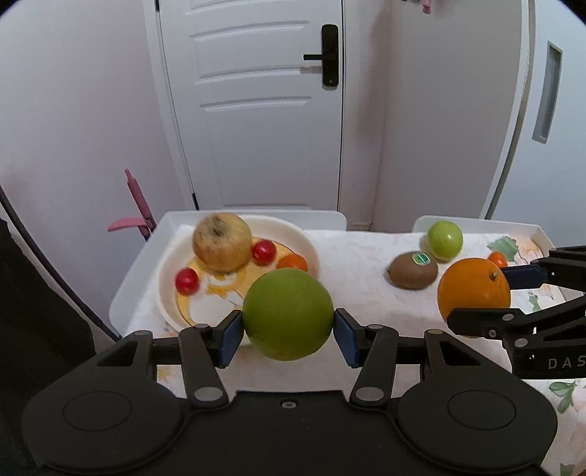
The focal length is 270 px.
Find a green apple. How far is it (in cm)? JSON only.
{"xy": [288, 309], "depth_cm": 13.0}
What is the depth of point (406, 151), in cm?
84.0
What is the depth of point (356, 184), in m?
1.299
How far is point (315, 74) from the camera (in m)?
0.945
